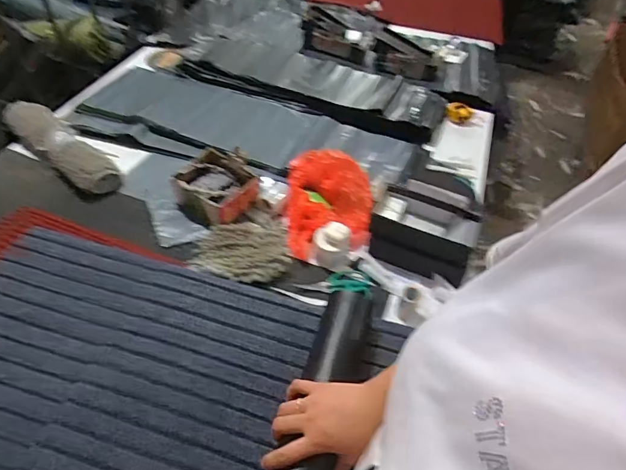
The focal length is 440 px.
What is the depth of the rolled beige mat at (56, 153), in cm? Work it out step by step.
Opposite edges: (7, 104), (115, 192)
Real size ≈ 33.7 cm
Size in the image = √((115 − 7)² + (192 − 104)²) = 139 px
Depth = focal length × real size / size in the image = 440 × 33.7 / 139 = 106.7 cm
